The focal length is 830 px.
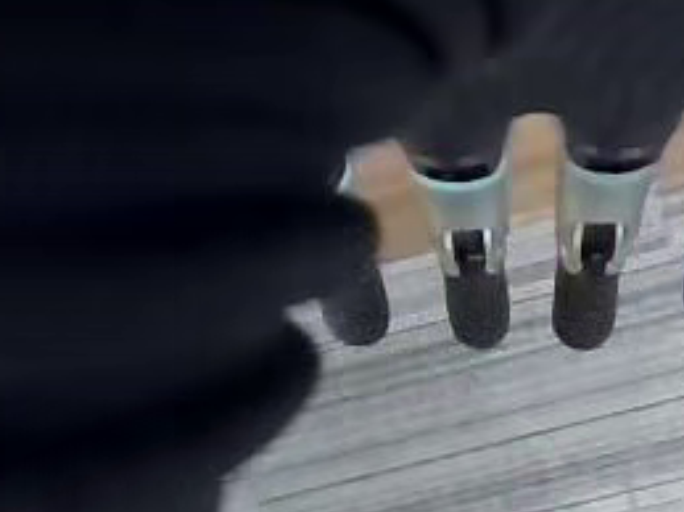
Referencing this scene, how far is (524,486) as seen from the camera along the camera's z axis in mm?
588

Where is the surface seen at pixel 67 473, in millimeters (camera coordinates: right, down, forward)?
(-20, 16, 62)

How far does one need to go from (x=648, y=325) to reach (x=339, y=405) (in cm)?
24.6

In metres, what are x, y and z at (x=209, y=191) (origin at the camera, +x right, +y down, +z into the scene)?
(-0.009, -0.004, 0.061)

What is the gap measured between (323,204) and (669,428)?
0.580 metres

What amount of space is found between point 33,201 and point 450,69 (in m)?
0.033

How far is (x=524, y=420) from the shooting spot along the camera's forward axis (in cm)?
60.8

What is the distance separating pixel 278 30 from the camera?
5.8 cm

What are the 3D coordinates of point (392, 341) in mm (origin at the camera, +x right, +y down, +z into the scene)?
(39, 67, 658)

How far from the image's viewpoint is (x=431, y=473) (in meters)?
0.608

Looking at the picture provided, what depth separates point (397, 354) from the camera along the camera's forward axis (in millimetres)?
651

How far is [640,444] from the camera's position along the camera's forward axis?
579mm

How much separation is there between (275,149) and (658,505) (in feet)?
1.895

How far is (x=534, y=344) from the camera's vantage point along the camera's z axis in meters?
0.635

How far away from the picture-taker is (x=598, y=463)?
0.580 m

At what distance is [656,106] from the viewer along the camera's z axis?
0.101m
